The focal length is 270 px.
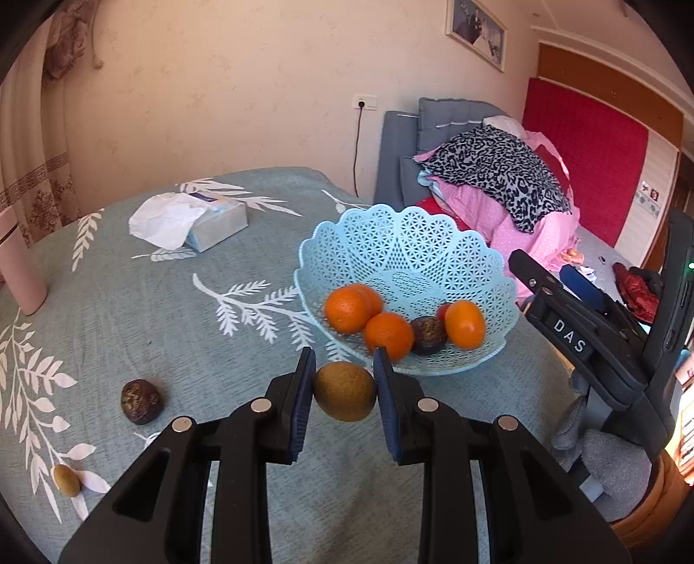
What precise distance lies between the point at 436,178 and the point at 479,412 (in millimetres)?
1459

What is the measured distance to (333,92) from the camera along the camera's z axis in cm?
114.5

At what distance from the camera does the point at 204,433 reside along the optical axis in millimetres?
66

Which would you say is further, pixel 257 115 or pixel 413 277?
pixel 257 115

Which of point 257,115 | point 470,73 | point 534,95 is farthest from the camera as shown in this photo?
point 534,95

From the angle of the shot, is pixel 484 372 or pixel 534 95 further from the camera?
pixel 534 95

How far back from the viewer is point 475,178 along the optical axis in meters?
1.195

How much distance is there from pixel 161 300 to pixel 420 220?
1.065 feet

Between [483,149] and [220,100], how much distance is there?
142.7 cm

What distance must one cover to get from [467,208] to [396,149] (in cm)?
58.2

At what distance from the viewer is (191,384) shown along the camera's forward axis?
0.189 metres

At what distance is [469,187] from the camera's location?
1.223m

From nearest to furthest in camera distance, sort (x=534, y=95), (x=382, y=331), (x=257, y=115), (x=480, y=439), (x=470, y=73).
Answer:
(x=480, y=439) → (x=382, y=331) → (x=257, y=115) → (x=470, y=73) → (x=534, y=95)

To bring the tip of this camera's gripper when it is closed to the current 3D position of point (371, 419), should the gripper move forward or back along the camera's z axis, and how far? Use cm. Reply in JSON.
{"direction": "forward", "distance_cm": 5.6}

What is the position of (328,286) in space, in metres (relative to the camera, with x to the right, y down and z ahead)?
(-0.016, 0.000, 0.275)

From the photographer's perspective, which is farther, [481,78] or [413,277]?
[481,78]

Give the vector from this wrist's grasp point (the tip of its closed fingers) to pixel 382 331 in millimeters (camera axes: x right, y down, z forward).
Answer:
(29, -2, 67)

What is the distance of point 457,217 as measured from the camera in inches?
53.29

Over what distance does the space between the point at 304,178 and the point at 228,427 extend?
536 millimetres

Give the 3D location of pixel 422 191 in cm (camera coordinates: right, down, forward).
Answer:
(47.1, -57.6, 149.2)

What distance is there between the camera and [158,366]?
19.4cm

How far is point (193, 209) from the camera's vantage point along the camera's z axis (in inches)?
11.68

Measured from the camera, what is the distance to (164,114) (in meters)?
0.750

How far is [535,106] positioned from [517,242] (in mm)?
2966

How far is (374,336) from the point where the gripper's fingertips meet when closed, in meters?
0.072

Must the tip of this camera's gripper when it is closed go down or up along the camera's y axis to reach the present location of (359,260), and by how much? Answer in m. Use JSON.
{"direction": "up", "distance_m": 0.065}

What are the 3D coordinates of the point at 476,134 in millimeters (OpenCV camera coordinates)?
(858, -984, 1366)
